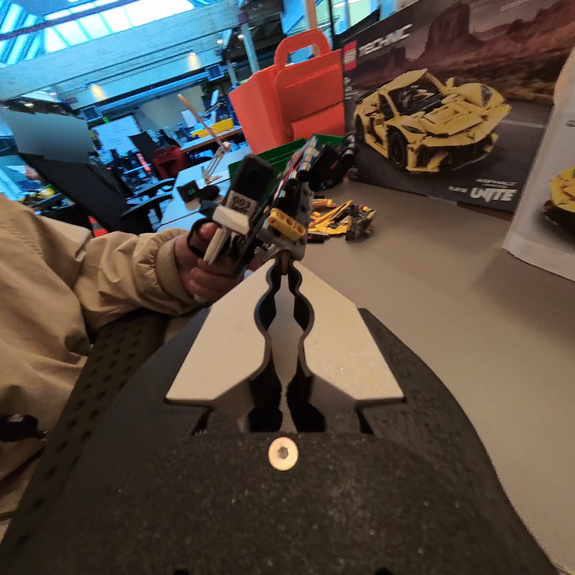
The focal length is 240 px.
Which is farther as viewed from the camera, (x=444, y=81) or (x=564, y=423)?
(x=444, y=81)

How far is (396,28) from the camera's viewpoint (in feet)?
1.224

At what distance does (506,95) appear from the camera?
29.3 centimetres

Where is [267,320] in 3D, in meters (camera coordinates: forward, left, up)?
(0.105, 0.009, -0.014)

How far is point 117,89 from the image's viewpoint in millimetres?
4935

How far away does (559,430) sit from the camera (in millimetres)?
157

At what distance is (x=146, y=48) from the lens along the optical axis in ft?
15.500

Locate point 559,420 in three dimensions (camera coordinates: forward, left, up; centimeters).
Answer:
(16.1, -18.1, -8.8)

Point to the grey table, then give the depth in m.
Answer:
(435, 311), 0.253 m

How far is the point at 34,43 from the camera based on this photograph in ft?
13.726

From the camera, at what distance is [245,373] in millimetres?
70

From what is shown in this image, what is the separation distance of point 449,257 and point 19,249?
1.771 ft

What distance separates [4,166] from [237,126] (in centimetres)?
473.0

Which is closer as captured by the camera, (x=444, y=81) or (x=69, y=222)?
(x=444, y=81)

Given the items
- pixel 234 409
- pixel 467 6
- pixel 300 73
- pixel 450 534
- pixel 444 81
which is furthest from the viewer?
pixel 300 73

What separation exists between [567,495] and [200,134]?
4.418 metres

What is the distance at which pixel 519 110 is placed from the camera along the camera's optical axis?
0.288m

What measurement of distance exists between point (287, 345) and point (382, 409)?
0.214 metres
